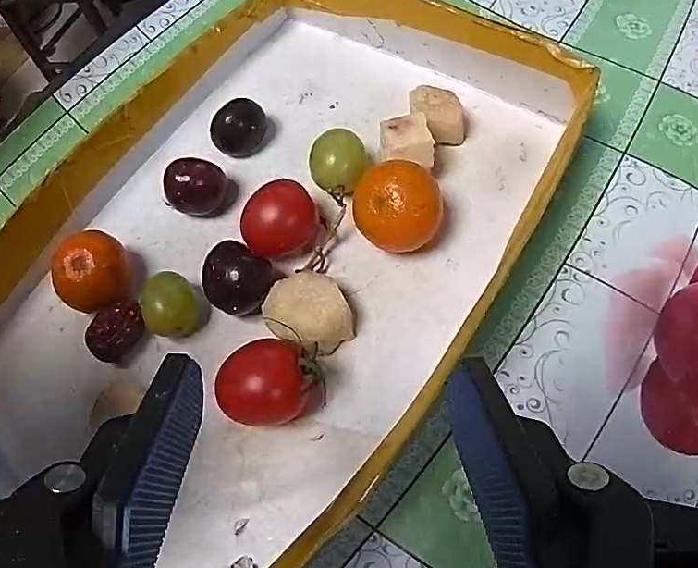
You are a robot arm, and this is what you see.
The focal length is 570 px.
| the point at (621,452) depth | 18.4 cm |
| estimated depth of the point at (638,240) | 21.9 cm |
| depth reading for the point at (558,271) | 22.1 cm |
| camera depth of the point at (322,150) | 23.9 cm |
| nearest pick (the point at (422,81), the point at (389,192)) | the point at (389,192) |
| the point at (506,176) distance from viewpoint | 24.2 cm |
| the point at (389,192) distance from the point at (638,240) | 10.9 cm |
